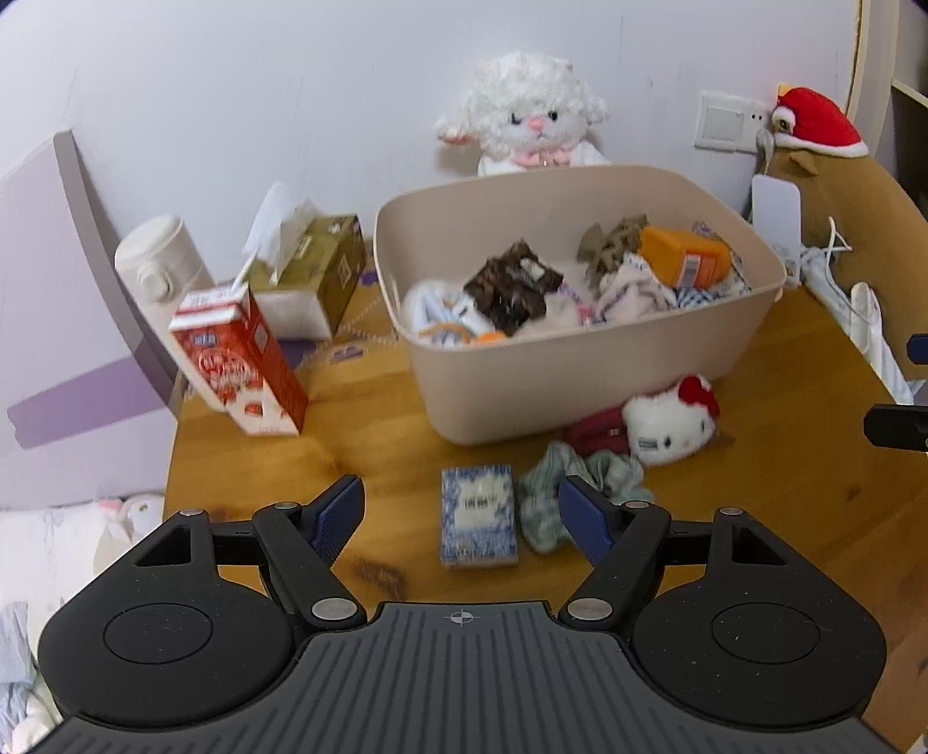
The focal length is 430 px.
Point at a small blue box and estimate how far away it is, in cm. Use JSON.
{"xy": [488, 543], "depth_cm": 25.6}
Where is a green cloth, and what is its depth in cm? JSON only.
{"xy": [613, 475], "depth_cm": 26.0}
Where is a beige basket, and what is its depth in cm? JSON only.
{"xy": [491, 218], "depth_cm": 37.4}
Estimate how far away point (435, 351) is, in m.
0.220
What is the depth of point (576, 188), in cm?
35.9
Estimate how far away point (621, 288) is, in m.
0.298
